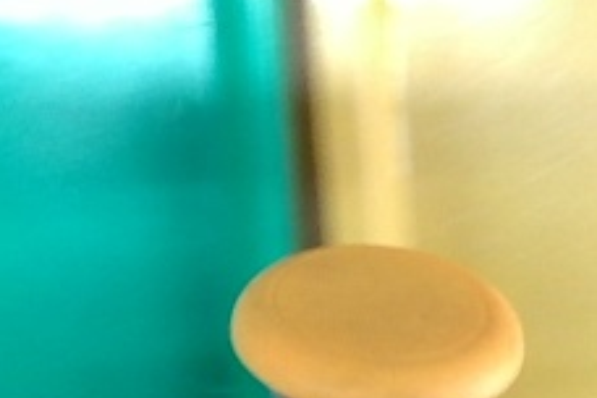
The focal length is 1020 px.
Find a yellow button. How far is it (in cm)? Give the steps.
Pixel: (383, 341)
Edge pixels: (234, 341), (522, 341)
Apparent span = 522 - 234 = 288 px
Real span ~ 3.9 cm
Depth = focal length * real span / apparent span = 1020 * 3.9 / 288 = 13.8 cm
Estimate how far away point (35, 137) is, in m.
0.294
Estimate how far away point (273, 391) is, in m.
0.138
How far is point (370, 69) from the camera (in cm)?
29.1
